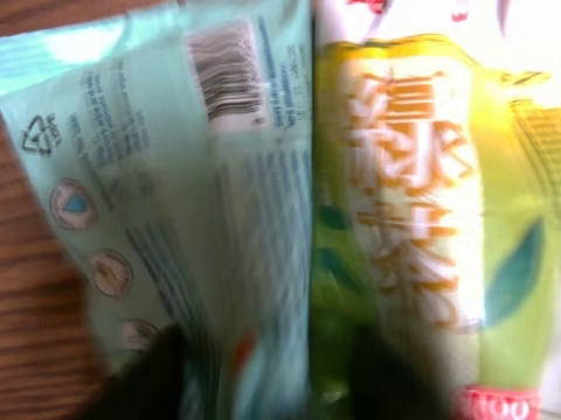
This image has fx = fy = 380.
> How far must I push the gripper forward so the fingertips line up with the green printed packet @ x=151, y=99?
The green printed packet @ x=151, y=99: 2.6 cm.
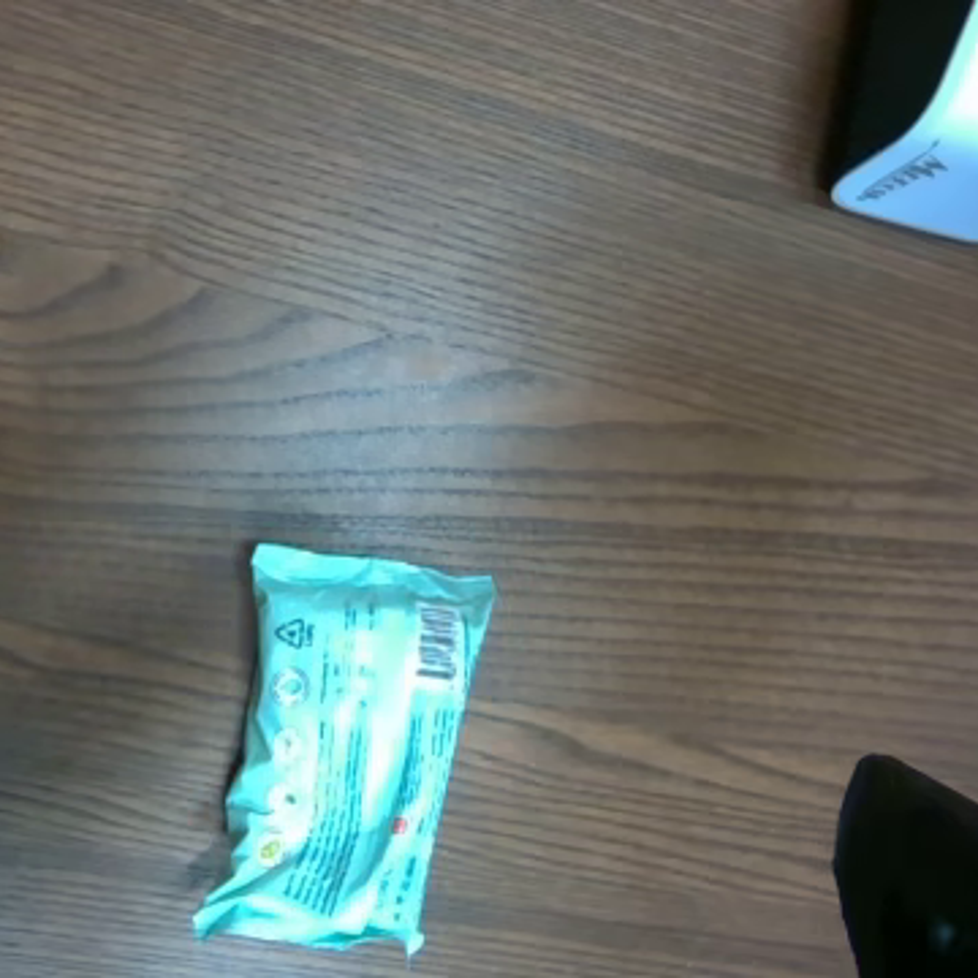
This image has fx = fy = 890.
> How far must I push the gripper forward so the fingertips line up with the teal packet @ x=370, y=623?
The teal packet @ x=370, y=623: 16.8 cm.
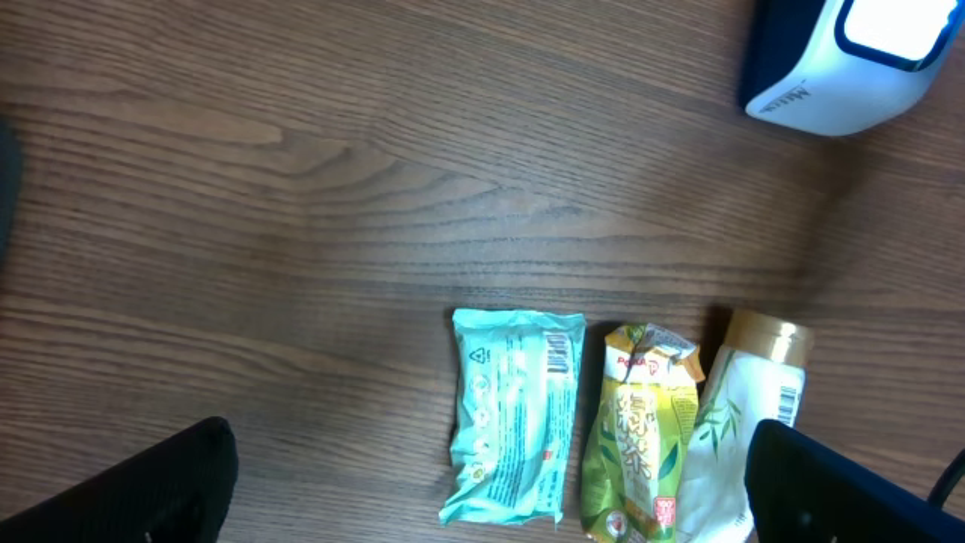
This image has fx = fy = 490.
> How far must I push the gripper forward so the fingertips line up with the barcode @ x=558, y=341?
The barcode @ x=558, y=341: 17.7 cm.
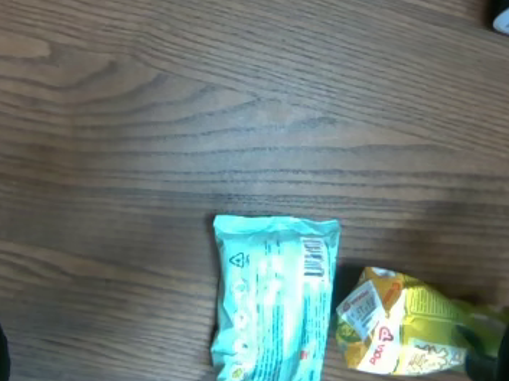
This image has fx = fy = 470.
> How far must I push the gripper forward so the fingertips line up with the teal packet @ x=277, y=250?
The teal packet @ x=277, y=250: 17.1 cm.
